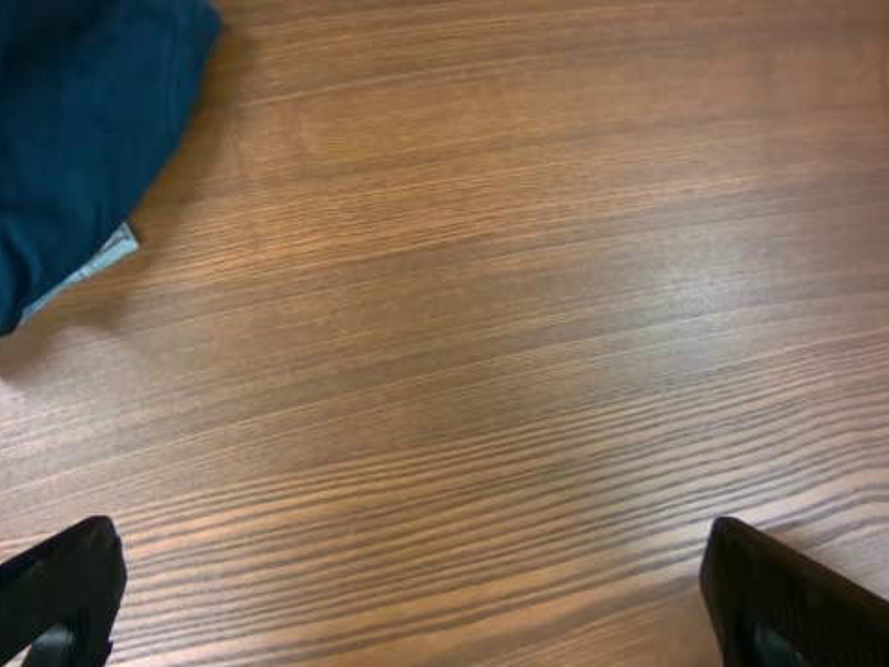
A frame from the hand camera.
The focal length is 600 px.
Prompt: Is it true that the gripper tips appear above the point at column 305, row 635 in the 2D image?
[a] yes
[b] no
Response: a

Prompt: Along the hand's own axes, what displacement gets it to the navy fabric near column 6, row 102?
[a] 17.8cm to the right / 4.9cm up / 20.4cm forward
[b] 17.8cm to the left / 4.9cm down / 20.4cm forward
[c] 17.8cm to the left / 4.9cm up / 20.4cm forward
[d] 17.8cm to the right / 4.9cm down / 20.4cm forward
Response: c

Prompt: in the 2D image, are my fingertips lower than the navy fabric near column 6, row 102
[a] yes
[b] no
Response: a

